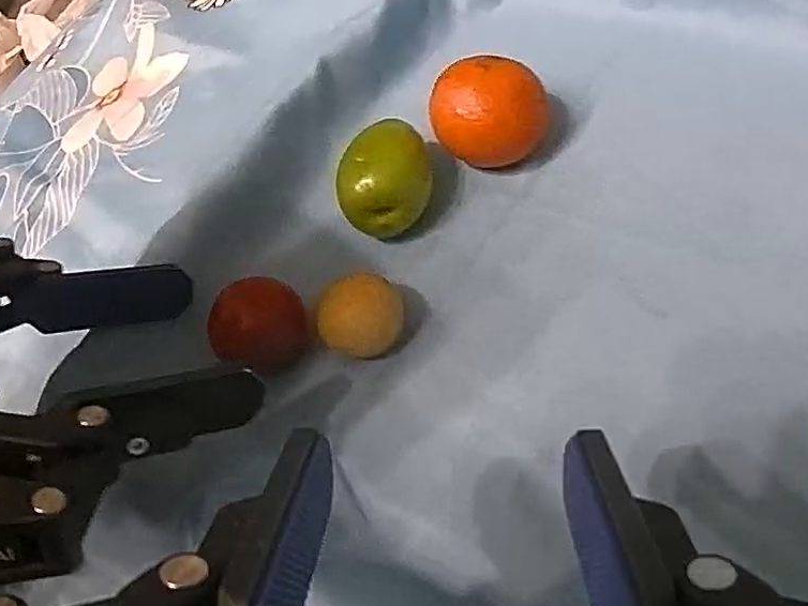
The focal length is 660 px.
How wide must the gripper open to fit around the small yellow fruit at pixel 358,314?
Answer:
27 millimetres.
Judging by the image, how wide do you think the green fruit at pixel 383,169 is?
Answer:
36 millimetres.
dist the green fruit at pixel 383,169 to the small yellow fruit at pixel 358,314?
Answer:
50 millimetres.
